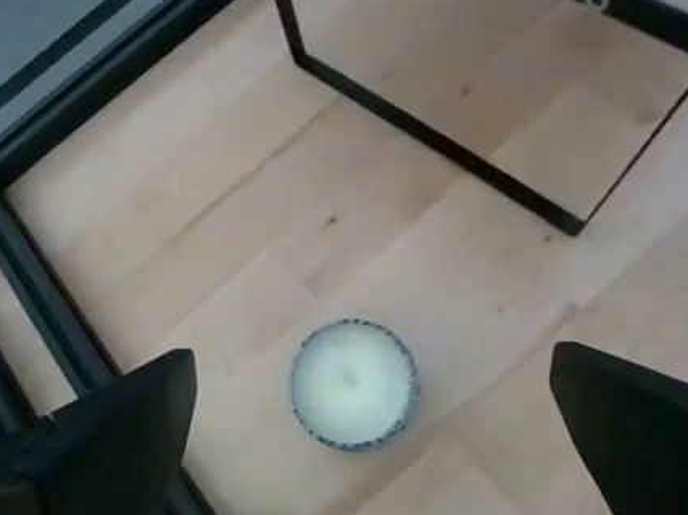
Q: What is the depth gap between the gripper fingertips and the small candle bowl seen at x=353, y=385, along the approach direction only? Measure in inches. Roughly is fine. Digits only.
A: 5
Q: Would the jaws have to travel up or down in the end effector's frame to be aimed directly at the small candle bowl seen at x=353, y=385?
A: down
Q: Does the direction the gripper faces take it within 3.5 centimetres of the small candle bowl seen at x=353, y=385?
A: No.
